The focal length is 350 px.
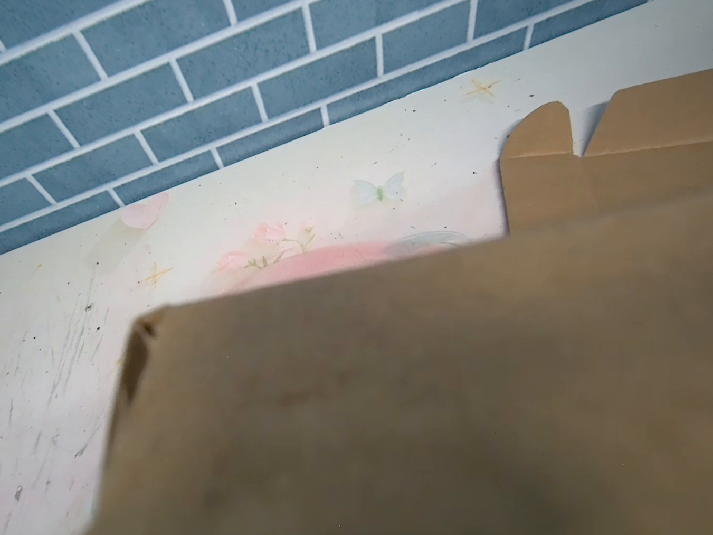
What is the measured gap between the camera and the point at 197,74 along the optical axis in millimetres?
338

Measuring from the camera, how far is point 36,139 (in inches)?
12.57

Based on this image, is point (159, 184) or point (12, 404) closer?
point (12, 404)

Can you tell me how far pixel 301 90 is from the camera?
1.250ft

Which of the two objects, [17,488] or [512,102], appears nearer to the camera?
[17,488]

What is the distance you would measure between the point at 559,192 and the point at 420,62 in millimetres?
214

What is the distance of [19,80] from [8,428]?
27.7cm

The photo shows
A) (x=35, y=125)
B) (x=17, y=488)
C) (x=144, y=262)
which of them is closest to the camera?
(x=17, y=488)

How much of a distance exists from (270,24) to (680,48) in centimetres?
33.5

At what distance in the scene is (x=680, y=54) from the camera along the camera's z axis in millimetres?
347

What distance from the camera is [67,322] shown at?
26.0 centimetres

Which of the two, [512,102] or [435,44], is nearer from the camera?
[512,102]

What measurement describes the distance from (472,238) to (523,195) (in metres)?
0.048

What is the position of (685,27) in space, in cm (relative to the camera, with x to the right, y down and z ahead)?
(26.4, -18.1, 36.9)

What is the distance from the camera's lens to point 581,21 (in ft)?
1.435

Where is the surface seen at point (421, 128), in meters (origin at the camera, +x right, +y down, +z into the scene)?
(0.053, -0.112, 0.344)

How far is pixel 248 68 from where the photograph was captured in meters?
0.350

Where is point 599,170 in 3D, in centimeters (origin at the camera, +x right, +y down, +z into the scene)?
(15.7, -5.7, 27.5)

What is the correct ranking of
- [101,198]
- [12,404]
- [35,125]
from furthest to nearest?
[101,198] → [35,125] → [12,404]

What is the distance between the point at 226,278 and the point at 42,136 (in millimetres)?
249

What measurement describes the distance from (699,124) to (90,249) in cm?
48.3

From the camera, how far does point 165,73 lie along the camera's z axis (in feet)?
1.074

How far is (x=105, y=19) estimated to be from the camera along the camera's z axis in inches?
11.38
